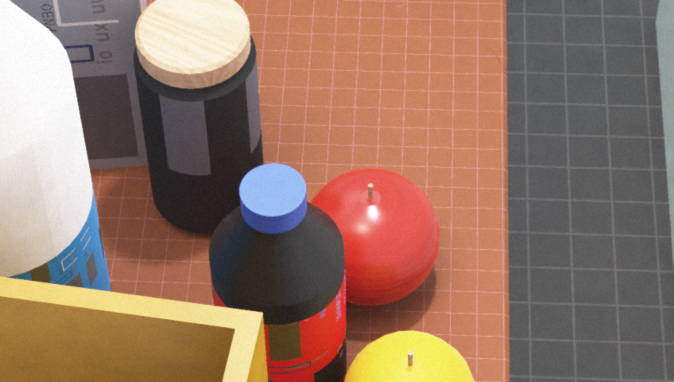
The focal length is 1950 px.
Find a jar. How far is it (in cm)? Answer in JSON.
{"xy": [198, 107], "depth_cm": 96.1}
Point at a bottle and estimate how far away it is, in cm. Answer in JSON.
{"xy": [284, 274], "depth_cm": 88.7}
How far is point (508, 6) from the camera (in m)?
2.011
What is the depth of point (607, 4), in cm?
201.1
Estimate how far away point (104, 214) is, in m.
1.059
